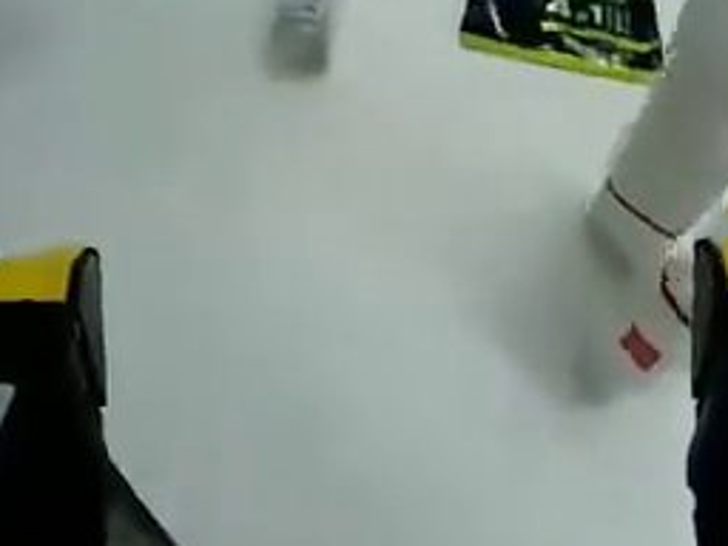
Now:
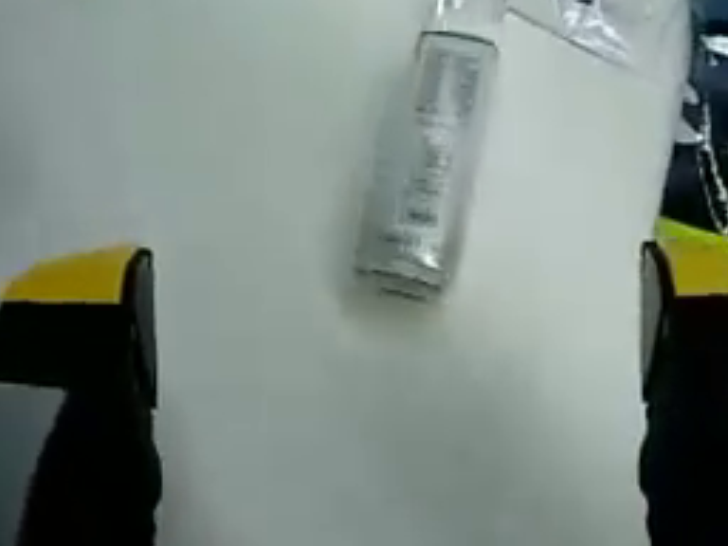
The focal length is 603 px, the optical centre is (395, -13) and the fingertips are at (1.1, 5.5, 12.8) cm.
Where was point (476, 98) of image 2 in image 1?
out of view
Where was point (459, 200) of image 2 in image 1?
[330, 11]
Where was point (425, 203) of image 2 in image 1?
[310, 5]
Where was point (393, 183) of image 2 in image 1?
out of view
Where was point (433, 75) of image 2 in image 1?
out of view
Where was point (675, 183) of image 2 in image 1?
[472, 18]
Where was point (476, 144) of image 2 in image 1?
out of view
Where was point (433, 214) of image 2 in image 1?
[315, 9]
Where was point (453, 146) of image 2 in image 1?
out of view
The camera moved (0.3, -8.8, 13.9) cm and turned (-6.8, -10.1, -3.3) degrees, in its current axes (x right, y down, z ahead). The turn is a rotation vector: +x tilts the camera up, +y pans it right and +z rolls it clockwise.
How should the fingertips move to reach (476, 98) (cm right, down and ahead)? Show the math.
Match in image 1: out of view, so can't triangulate
Depth ≈ 18.4 cm
Right of the camera = (x − centre x) × depth / focal length = (476 − 395) × 18.4 / 603 = 2.5 cm
Down from the camera = (y − centre y) × depth / focal length = (98 − (-13)) × 18.4 / 603 = 3.4 cm
Offset = (right, down, depth) − fingertips = (2.5, 3.4, 18.4) − (1.1, 5.5, 12.8) = (1.4, -2.1, 5.6) cm
Between the fingers? no
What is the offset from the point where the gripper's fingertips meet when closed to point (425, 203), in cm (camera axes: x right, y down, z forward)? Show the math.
Match in image 1: (310, 5)
Lens distortion: small
With the camera's turn undone = (310, 5) rotated by (6.8, 10.1, 3.3) degrees = (418, -69)
Parallax in y = -69 − 203 = -272 px
Pixels from centre = -69 − (-13) = -56 px
Depth = (focal length × move down − pixels from centre × move ahead) / parallax = (603 × (-8.8) − (-56) × 13.9) / (-272) = (-5306.4 − (-778.4)) / (-272) = -4528 / (-272) = 16.6 cm
Right of the camera ≈ 0.9 cm
Down from the camera ≈ 6.3 cm
Offset = (right, down, depth) − fingertips = (0.9, 6.3, 16.6) − (1.1, 5.5, 12.8) = (-0.2, 0.8, 3.8) cm
Between the fingers? no
